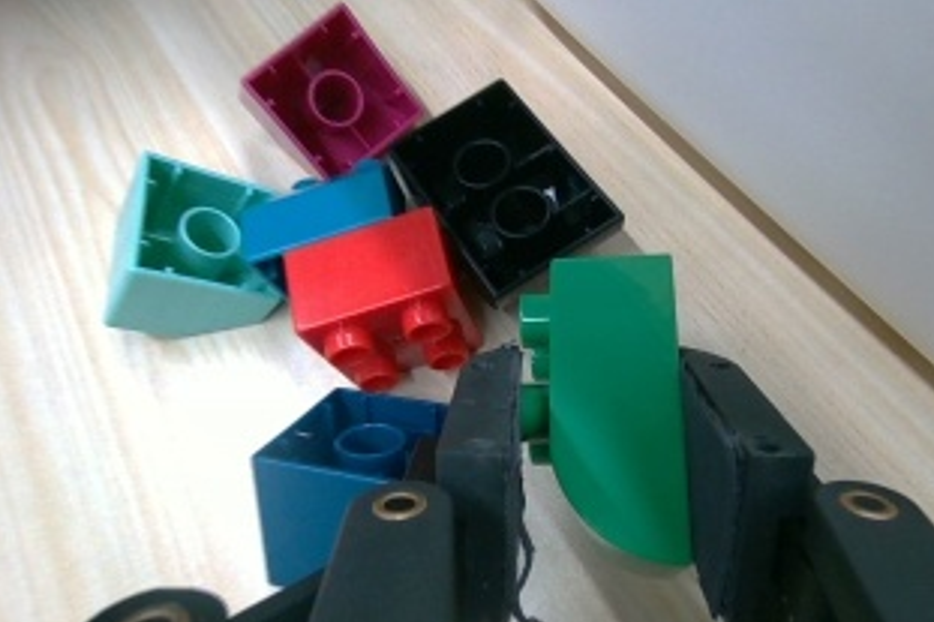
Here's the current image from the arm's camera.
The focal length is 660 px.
**Question:** In the real world, how wide is the red block at [379, 314] (mm)? Answer in a sentence.
**Answer:** In reality, the red block at [379, 314] is 30 mm wide.

**Question:** Could you estimate how far the green block at [184, 289] is from the camera (mm)? Answer in a sentence.
**Answer:** The depth at the green block at [184, 289] is 144 mm.

